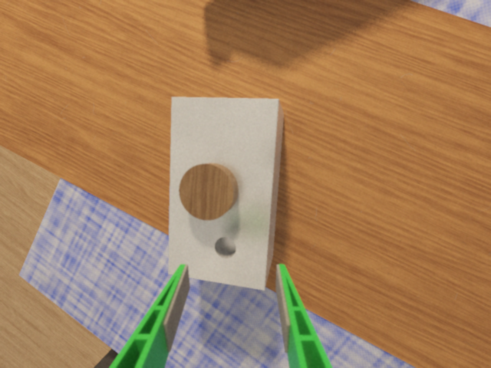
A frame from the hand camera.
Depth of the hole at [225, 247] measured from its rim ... 1 centimetre
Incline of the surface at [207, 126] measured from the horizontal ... 0 degrees
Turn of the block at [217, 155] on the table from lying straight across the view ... 87 degrees
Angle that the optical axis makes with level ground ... 76 degrees
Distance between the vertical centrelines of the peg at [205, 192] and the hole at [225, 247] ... 4 centimetres
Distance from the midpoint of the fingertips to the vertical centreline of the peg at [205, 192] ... 4 centimetres
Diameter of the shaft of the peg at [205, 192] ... 3 centimetres
